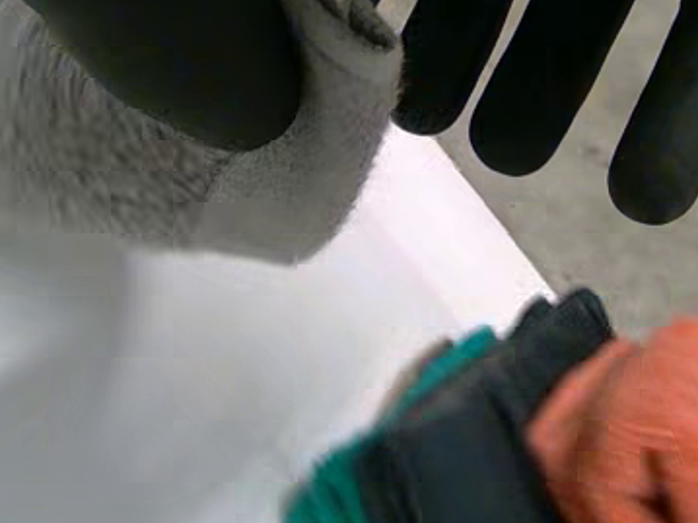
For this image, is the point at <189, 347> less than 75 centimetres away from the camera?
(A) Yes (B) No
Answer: (A)
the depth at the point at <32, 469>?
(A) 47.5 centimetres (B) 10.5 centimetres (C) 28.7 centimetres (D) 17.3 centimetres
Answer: (C)
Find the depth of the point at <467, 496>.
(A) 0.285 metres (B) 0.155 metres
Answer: (A)
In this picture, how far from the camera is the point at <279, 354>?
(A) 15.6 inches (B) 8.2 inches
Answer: (A)
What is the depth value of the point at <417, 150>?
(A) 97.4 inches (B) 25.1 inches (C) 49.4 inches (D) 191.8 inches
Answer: (B)
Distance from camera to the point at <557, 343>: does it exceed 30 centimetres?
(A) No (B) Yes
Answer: (B)
